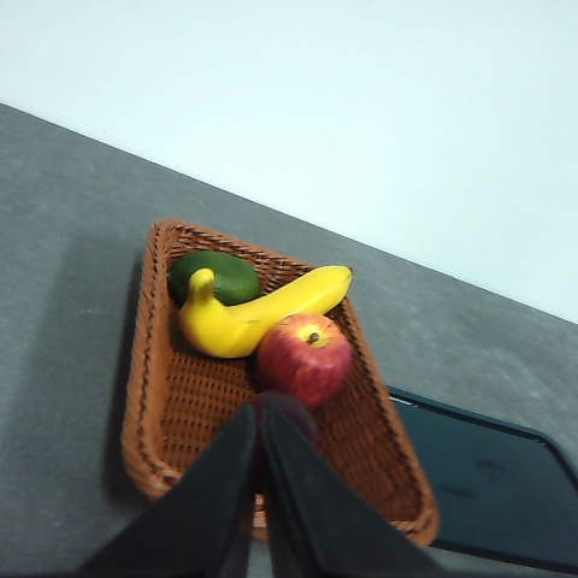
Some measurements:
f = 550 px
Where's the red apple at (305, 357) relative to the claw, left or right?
Right.
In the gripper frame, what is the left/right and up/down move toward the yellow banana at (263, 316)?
Right: 0.2 centimetres; down: 10.2 centimetres.
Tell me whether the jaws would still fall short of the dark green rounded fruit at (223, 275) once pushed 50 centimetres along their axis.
Nope.
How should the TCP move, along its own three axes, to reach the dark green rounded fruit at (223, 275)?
Left: 3.2 centimetres; down: 7.8 centimetres; forward: 33.0 centimetres.
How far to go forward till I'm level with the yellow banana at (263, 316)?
29.9 centimetres.
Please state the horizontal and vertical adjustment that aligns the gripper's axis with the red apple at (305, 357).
Right: 3.1 centimetres; down: 11.0 centimetres.
